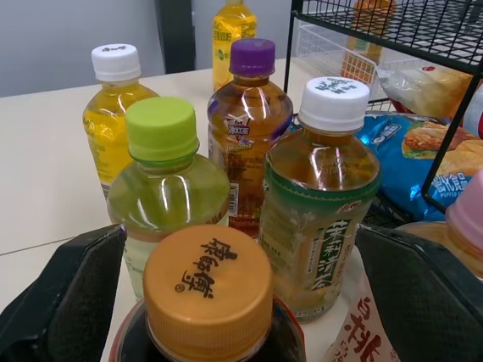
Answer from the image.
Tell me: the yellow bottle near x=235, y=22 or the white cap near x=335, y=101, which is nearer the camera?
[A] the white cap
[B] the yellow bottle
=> A
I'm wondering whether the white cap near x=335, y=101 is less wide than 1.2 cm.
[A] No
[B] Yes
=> A
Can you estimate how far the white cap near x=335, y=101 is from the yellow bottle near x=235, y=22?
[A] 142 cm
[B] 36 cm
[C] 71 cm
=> B
